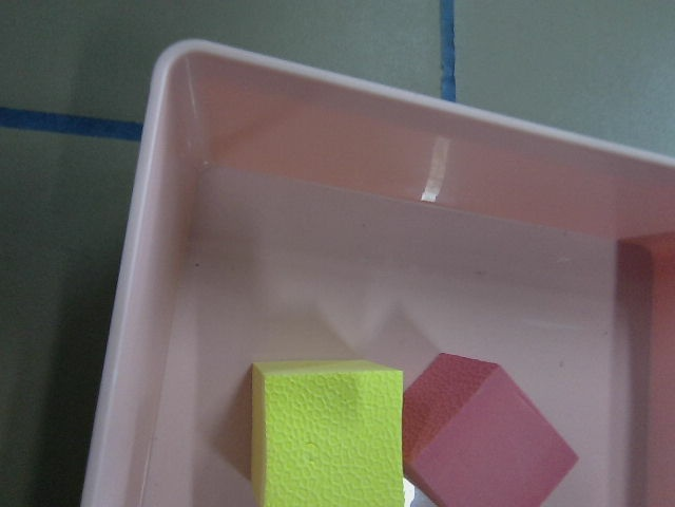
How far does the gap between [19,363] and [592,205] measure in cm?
30.3

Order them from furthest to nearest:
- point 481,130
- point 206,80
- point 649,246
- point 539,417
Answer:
point 649,246 > point 539,417 > point 481,130 > point 206,80

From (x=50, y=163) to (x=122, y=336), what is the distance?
5.40 inches

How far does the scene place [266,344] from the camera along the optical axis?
260 mm

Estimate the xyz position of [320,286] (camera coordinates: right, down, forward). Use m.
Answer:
(-0.010, 0.017, 0.271)

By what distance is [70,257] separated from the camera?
9.44 inches

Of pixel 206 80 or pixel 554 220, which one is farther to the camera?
pixel 554 220

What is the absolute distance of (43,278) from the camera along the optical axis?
0.24 metres

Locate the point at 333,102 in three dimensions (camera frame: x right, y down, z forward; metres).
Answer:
(-0.002, -0.060, 0.191)

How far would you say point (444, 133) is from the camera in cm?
20.7

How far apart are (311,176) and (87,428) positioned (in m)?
0.17

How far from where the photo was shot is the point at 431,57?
0.31 m

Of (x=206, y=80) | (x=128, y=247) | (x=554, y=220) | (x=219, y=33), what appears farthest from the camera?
(x=554, y=220)

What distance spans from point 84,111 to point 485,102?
0.23 m

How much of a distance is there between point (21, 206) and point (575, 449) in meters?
0.34

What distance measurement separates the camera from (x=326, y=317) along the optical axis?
0.27 m

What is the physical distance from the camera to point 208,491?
24.5 centimetres

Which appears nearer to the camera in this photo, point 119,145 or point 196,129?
point 196,129

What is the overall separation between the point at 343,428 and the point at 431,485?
4.8 centimetres

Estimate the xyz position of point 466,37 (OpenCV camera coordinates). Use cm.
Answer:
(8.2, -14.0, 31.4)

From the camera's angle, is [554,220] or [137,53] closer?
[137,53]

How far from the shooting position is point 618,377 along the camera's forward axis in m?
0.31

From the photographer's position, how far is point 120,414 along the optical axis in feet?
0.52
